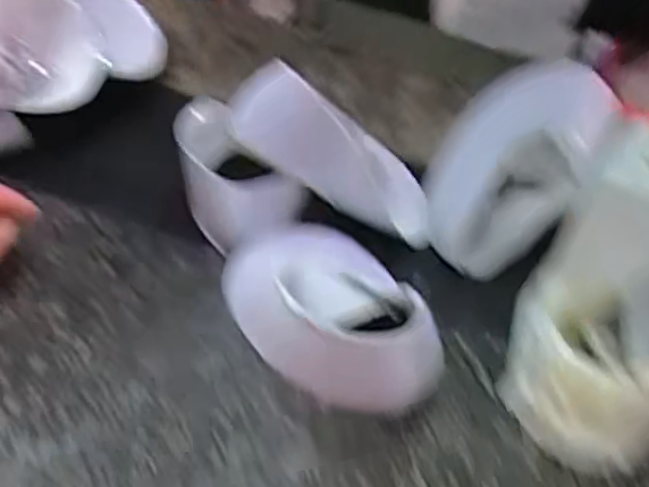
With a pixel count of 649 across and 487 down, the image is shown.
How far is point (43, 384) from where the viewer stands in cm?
39.1

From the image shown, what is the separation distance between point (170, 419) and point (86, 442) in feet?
0.148

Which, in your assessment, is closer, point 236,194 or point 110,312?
point 110,312

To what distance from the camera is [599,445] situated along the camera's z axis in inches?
14.75

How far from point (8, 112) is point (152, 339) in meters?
0.243

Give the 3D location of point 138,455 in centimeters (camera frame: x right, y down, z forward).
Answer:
(-9.8, 11.2, 35.9)

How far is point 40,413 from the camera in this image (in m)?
0.375

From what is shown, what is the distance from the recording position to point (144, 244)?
488 mm

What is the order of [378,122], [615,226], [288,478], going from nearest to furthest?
[288,478], [615,226], [378,122]

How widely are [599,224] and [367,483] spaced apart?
21.1 centimetres

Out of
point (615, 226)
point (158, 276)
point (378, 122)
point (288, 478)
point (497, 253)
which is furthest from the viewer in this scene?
point (378, 122)

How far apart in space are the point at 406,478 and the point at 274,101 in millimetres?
256

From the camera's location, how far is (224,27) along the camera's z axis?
0.606 m

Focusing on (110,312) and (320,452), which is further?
(110,312)

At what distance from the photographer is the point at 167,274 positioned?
46.5 cm

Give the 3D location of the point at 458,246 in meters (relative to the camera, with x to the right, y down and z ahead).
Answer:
(0.100, 0.003, 0.513)

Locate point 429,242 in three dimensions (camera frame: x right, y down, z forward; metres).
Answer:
(0.079, -0.001, 0.519)

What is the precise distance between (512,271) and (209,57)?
1.114ft

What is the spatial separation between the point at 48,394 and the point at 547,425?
0.282m

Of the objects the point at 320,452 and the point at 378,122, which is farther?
the point at 378,122

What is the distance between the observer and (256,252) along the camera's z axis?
0.469 m

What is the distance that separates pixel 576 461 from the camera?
37.9 cm

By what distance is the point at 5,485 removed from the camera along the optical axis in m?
0.343
